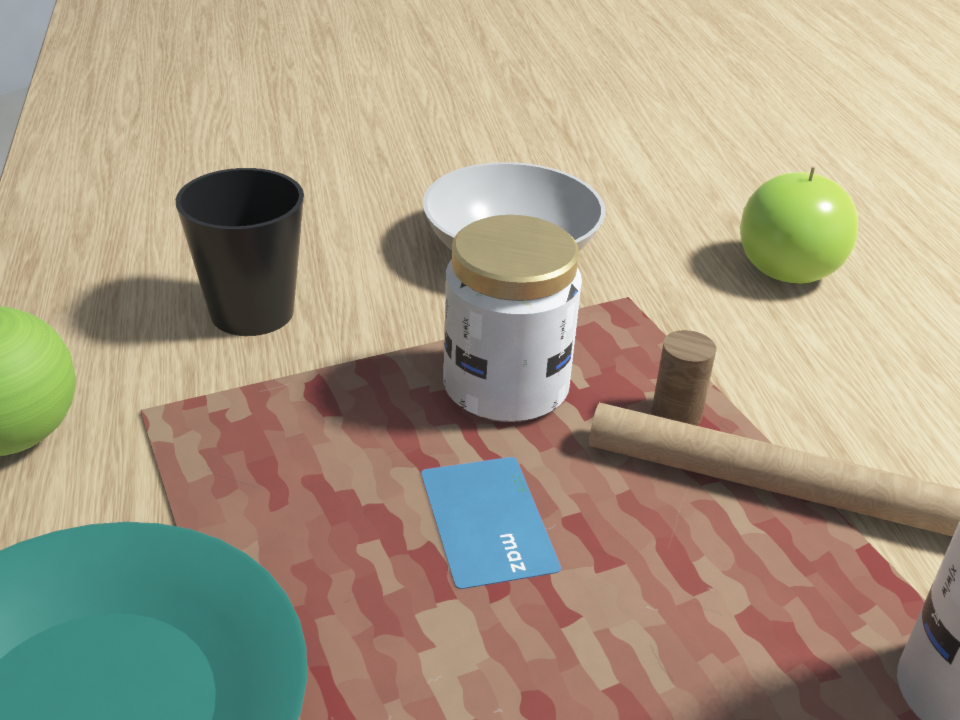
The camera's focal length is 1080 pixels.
How far away from the viewer does the spot at pixel (134, 283) sit (m)?
0.729
Which has the larger depth value, the spot at pixel (14, 343) or the cup at (244, 256)?
cup at (244, 256)
Could you estimate how far the card at (489, 523) is from the camera (m)?
0.559
Find the distance between the spot at pixel (457, 595) and the cup at (244, 256). Answer in m.
0.248
